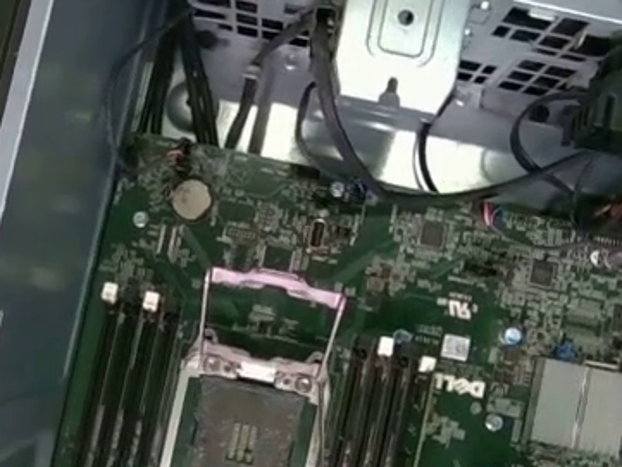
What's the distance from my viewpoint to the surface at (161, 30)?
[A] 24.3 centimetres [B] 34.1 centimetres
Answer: [B]
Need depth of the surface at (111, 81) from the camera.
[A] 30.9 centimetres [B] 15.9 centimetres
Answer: [A]
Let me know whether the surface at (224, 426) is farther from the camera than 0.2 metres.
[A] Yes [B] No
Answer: [A]
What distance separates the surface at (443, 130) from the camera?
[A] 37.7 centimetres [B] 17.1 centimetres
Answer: [A]
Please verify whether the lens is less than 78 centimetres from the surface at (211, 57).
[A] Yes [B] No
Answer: [A]
